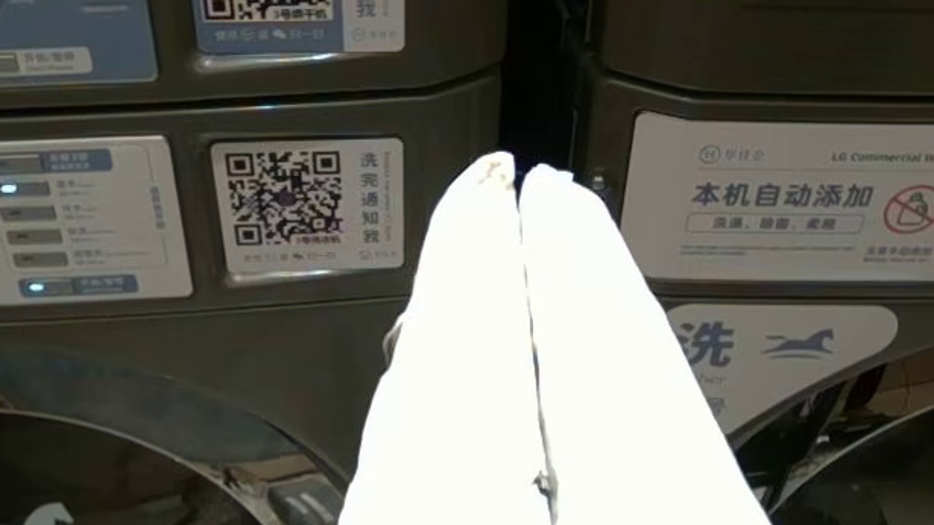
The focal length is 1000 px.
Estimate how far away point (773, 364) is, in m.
0.63
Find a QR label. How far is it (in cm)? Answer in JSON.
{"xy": [313, 193], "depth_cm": 54.7}
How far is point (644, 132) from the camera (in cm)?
54.1
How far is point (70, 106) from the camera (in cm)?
49.8
